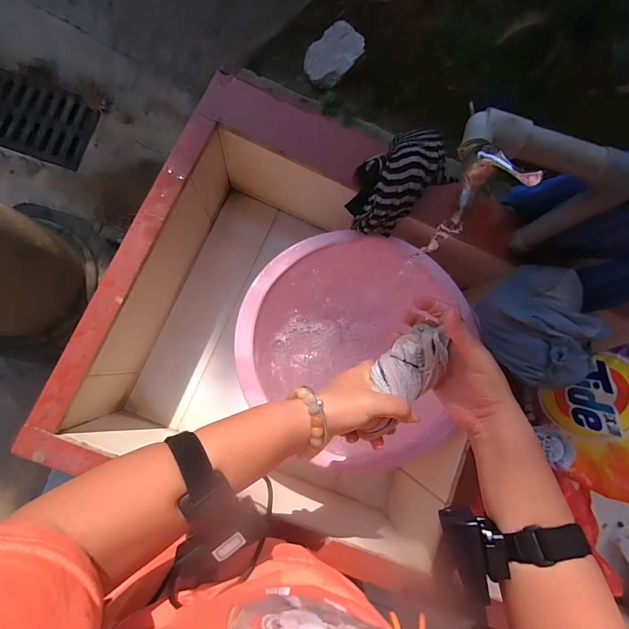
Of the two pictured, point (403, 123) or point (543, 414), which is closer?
point (543, 414)

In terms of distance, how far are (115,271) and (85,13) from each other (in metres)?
1.53

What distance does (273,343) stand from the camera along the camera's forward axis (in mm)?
499

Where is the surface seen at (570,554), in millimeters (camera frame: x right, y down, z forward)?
(201, 188, 274)

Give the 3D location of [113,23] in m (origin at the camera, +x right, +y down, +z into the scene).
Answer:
(-0.768, -1.113, 1.340)

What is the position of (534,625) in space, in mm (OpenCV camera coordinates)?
(169, 238, 268)

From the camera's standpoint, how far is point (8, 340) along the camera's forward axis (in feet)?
2.98

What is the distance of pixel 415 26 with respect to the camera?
4.562 ft

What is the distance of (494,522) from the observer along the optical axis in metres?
0.31

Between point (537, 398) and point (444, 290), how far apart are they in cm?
27.7

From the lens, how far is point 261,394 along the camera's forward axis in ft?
1.57

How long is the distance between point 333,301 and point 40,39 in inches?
66.75

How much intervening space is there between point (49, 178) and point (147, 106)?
0.47m

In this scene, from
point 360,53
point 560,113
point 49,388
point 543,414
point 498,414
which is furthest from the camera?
point 560,113

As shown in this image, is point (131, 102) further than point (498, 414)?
Yes

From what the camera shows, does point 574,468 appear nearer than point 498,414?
No

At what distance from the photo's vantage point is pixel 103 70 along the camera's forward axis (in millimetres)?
1361

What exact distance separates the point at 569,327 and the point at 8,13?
2074 mm

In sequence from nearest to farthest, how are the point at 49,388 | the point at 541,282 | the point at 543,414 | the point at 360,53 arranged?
the point at 49,388 < the point at 541,282 < the point at 543,414 < the point at 360,53

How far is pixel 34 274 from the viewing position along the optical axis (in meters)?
0.77

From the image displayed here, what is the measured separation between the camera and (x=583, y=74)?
4.465 feet

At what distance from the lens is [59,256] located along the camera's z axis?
2.714ft

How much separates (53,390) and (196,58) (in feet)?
4.76
